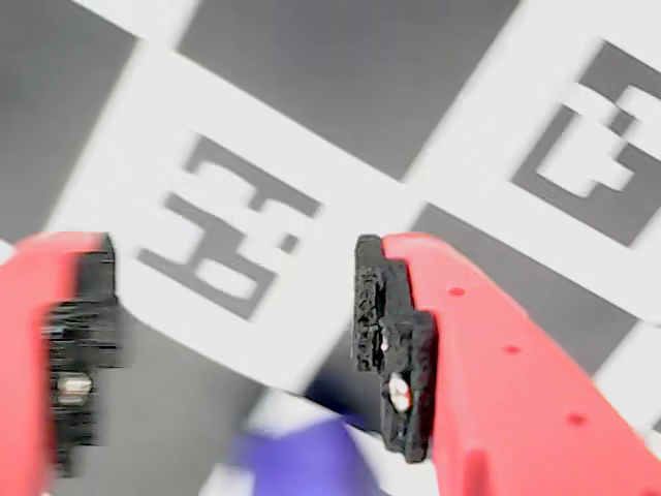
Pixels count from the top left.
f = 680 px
**Question:** What depth does the camera see the spot at pixel (404, 40) at?
A) 0.107 metres
B) 0.157 metres
**Answer:** B) 0.157 metres

**Question:** How far is the spot at pixel (182, 419) to the spot at pixel (610, 384)?
A) 0.127 metres
B) 0.230 metres
**Answer:** A) 0.127 metres

**Question:** How far apart are the spot at pixel (390, 195) and the spot at pixel (175, 363) in real space, point to point?
A) 0.126 metres
B) 0.081 metres
**Answer:** B) 0.081 metres

